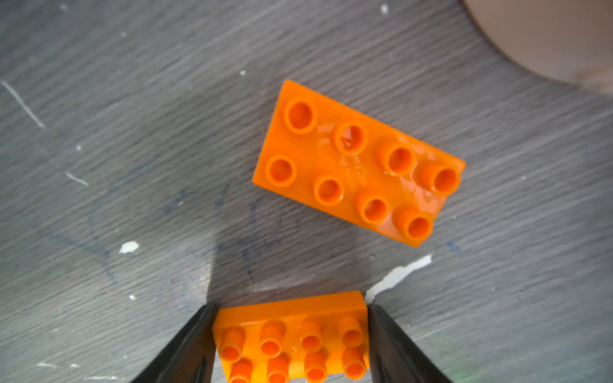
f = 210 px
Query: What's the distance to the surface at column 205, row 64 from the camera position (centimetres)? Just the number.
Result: 6.6
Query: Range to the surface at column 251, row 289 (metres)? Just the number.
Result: 0.089
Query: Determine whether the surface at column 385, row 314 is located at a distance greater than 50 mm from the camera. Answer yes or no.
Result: yes
